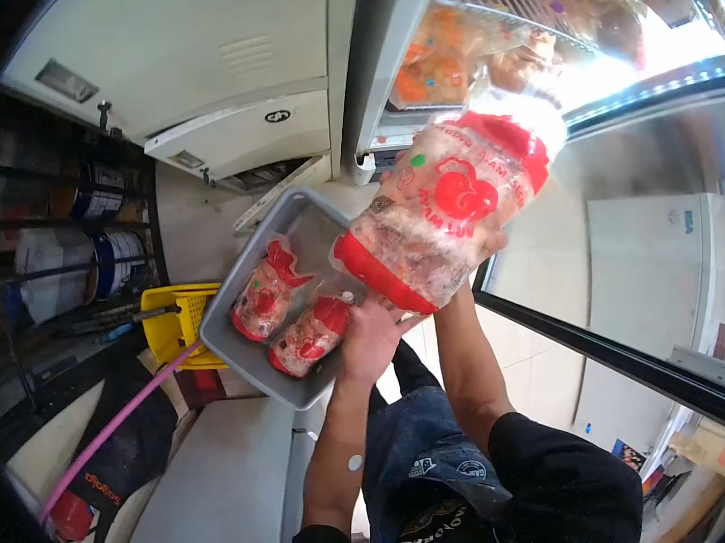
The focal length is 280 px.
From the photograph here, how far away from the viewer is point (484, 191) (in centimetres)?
22.4

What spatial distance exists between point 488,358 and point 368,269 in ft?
0.711

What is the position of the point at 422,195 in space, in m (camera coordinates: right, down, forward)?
(0.051, -0.065, 0.231)

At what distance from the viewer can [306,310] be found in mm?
684

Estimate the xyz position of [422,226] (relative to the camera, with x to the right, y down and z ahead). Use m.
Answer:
(0.049, -0.037, 0.226)

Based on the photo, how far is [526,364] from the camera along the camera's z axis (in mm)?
1197

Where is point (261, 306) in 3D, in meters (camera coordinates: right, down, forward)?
(-0.242, 0.084, 0.638)

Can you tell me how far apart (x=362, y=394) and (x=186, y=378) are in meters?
1.074

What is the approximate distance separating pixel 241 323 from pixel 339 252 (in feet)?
1.669

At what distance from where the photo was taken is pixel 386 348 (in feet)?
1.111

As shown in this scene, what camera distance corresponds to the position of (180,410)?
0.790 m

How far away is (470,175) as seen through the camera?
8.91 inches

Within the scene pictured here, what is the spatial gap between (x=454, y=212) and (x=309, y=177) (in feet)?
2.021

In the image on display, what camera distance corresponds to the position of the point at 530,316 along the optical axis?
0.529 metres

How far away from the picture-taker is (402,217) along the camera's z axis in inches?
8.98

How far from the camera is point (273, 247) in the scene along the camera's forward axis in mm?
632

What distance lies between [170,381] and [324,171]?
0.969 m
